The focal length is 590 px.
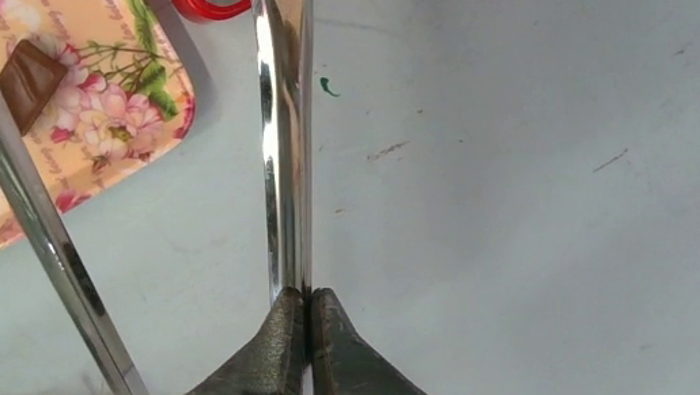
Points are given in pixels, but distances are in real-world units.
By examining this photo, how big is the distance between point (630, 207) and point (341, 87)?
7.90 inches

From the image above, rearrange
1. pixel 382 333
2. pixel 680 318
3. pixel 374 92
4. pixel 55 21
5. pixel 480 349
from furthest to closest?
pixel 680 318 > pixel 480 349 > pixel 382 333 > pixel 374 92 > pixel 55 21

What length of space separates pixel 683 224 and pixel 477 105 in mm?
174

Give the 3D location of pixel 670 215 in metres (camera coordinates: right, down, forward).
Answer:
(0.201, 0.012, 0.381)

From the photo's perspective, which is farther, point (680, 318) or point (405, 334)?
point (680, 318)

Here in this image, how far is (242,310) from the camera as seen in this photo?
0.300 meters

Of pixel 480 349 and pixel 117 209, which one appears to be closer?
pixel 117 209

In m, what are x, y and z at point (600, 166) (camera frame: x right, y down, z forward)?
(0.146, -0.018, 0.354)

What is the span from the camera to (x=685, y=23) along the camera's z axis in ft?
1.145

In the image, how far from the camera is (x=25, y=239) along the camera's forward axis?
0.255 m

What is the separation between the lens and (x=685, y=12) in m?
0.347

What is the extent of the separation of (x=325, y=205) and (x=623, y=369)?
0.248m

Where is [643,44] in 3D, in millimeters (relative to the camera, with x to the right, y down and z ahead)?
(163, -86, 343)

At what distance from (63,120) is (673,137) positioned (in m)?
0.340

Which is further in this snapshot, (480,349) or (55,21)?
(480,349)

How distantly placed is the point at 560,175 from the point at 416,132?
0.316 feet

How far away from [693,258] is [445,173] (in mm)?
198

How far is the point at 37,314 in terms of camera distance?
0.265m

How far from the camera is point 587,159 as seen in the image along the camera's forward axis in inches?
13.75

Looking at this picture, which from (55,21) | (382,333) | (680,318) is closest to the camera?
(55,21)

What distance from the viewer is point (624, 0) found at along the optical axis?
0.332 meters

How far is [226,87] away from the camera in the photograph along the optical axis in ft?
0.889

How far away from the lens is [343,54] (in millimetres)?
286
